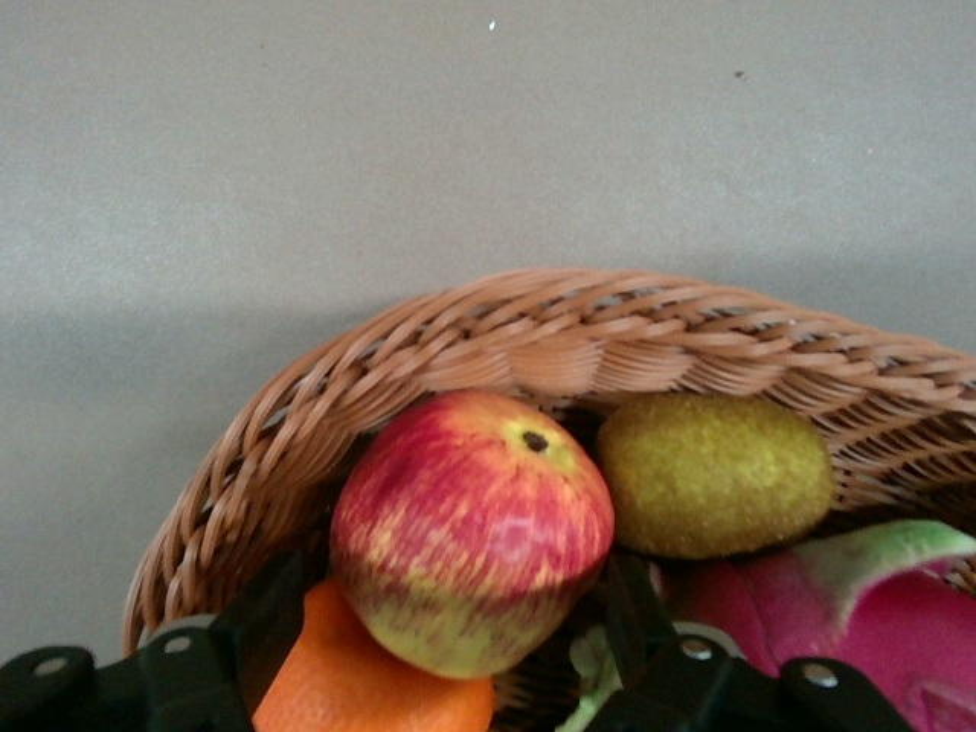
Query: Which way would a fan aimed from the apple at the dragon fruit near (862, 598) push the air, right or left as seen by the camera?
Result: Right
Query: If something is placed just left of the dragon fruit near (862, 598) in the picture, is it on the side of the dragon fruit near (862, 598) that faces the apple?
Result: Yes
